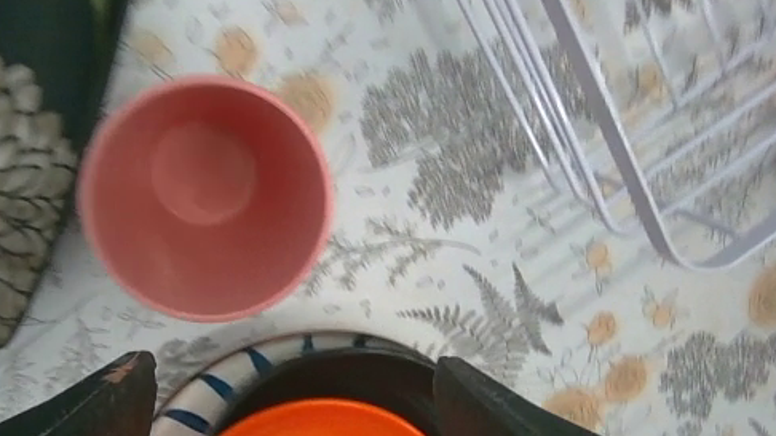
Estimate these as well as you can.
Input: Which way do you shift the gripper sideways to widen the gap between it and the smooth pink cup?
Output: right
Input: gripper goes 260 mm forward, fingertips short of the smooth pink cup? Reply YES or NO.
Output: NO
